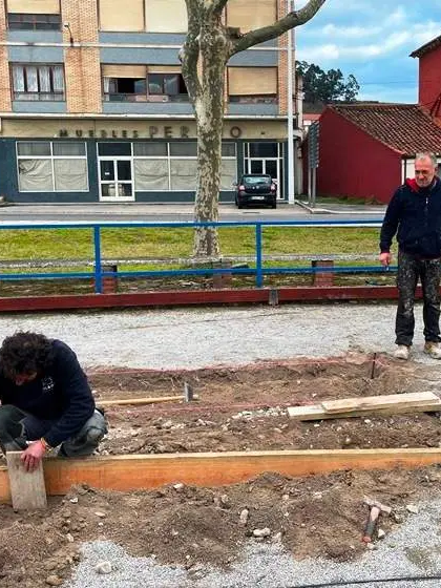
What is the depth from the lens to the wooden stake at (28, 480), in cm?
376.8
